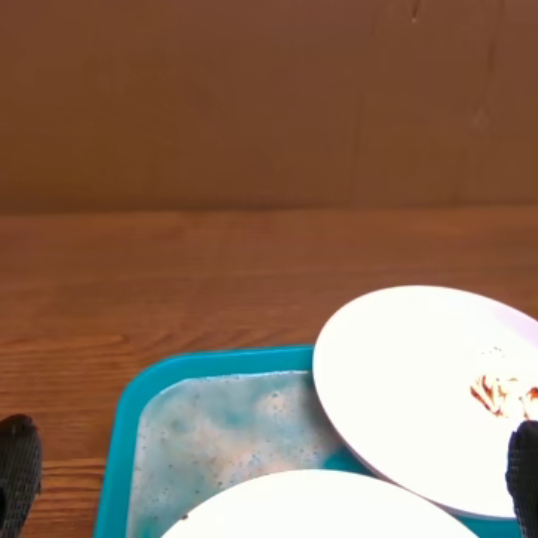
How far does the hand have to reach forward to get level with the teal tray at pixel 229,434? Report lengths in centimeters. Roughly 15.5 centimeters.
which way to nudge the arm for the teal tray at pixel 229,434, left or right Left.
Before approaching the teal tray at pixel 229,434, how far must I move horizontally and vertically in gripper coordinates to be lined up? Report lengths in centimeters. 2.8 centimeters to the left, 15.2 centimeters down.
